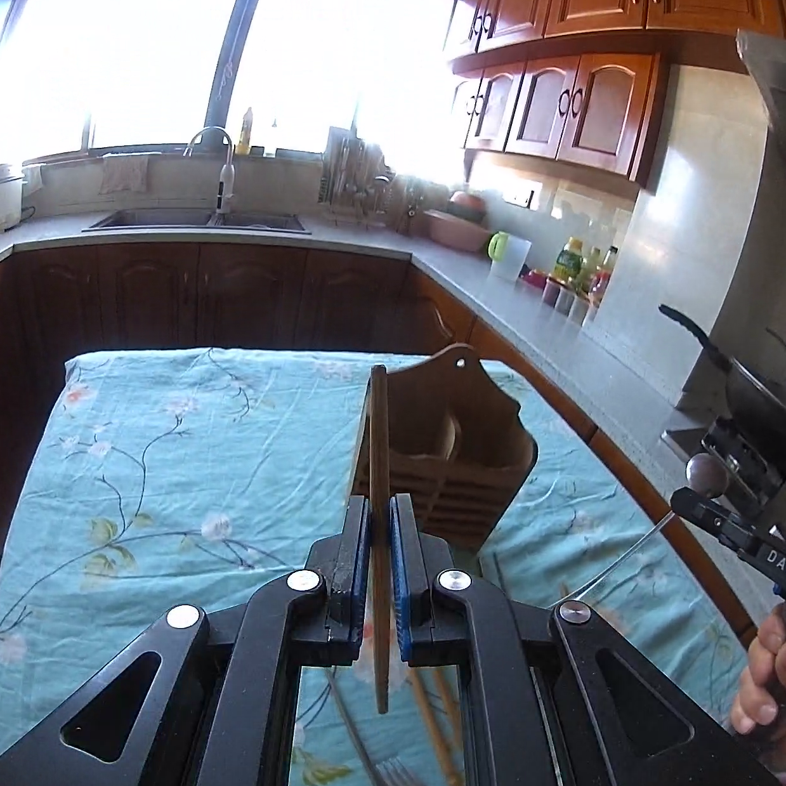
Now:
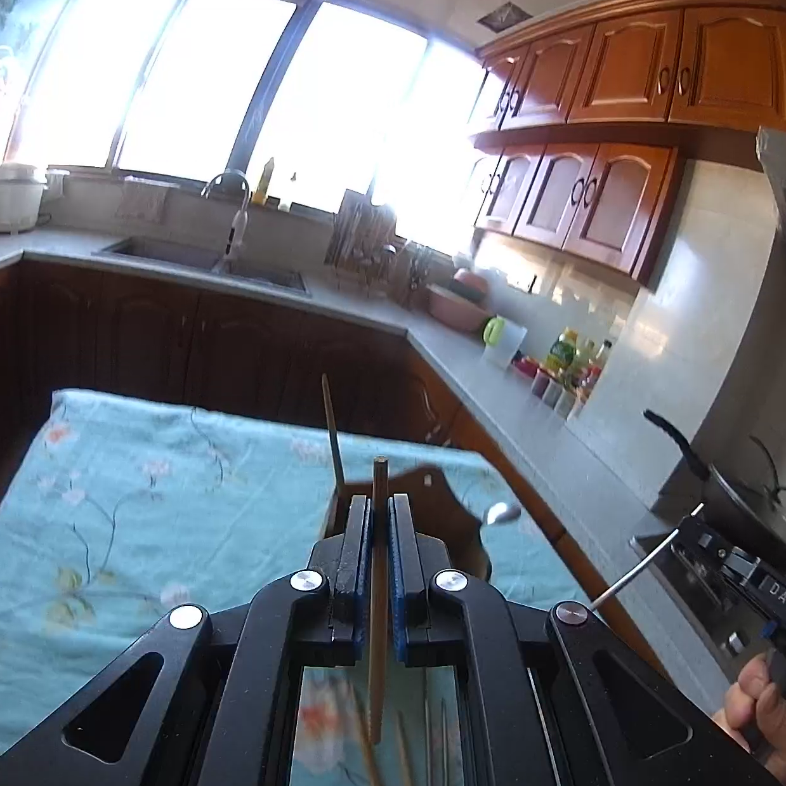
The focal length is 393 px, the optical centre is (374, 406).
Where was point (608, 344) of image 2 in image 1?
[614, 249]
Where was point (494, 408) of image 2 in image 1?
[509, 317]
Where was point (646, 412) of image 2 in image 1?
[662, 307]
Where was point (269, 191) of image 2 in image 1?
[252, 141]
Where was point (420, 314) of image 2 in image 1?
[421, 239]
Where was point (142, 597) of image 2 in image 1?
[182, 533]
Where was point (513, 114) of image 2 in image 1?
[488, 36]
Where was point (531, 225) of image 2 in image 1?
[521, 140]
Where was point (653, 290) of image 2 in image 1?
[652, 191]
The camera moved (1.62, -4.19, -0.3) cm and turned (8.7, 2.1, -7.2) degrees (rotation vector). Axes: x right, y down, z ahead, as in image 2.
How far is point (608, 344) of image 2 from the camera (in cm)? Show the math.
Same point in image 1: (614, 249)
Lens distortion: too large to triangulate
Estimated depth ≈ 112.4 cm
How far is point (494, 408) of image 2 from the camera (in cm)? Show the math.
Same point in image 1: (509, 317)
Lens distortion: too large to triangulate
Estimated depth ≈ 92.9 cm
